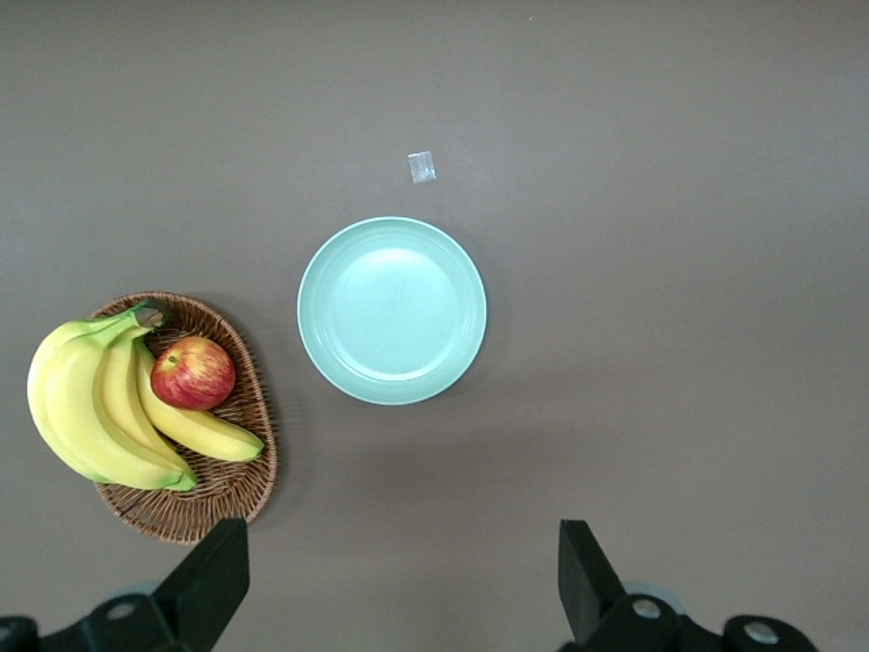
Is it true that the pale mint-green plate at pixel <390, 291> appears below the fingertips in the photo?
No
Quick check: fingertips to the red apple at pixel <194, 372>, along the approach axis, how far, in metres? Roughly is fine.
0.34 m
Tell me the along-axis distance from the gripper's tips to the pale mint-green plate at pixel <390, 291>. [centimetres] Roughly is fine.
41 cm
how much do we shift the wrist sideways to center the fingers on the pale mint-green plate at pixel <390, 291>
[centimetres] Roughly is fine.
Left: 4 cm
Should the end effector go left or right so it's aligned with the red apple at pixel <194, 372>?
Left
